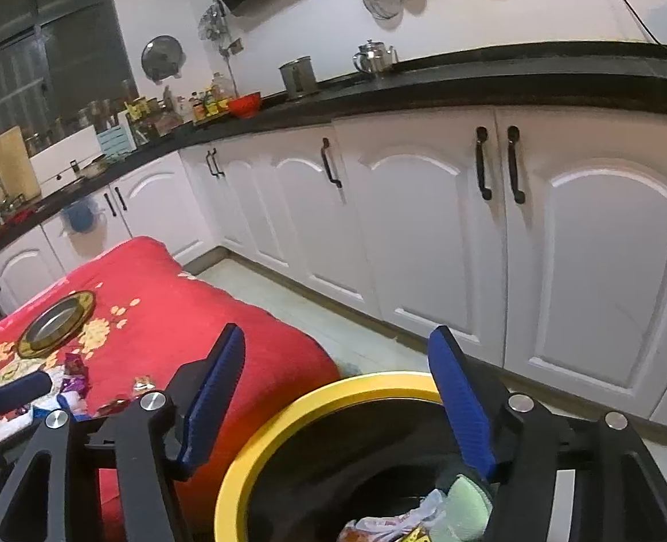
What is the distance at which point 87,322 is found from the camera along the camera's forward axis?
47.3 cm

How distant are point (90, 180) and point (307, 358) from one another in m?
1.676

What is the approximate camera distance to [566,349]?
58.1 cm

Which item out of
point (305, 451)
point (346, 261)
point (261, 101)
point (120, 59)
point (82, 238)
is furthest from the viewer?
point (120, 59)

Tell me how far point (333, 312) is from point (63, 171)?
6.157 ft

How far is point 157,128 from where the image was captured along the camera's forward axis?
1.901m

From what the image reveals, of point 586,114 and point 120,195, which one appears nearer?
point 586,114

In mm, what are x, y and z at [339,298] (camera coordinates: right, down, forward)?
(19, 91, 1170)

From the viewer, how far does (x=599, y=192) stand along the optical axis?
394 millimetres

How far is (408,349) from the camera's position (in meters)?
1.045

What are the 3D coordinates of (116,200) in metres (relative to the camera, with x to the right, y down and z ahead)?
(-1.077, -0.330, 1.484)

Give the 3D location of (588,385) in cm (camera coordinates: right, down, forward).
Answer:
(52.9, 25.1, 56.8)

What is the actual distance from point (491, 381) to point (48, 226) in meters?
1.865

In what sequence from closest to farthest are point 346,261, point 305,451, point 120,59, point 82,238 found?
point 305,451
point 346,261
point 82,238
point 120,59

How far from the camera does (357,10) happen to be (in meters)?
1.073

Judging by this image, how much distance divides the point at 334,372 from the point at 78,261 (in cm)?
163.9

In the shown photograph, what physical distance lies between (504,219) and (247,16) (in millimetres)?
1789

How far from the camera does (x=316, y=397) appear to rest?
0.342 m

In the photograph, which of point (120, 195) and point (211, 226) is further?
point (211, 226)

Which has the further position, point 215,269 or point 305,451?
point 215,269

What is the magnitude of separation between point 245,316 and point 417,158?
16.99 inches

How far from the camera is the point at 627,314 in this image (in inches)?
17.27

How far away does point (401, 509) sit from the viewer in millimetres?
402
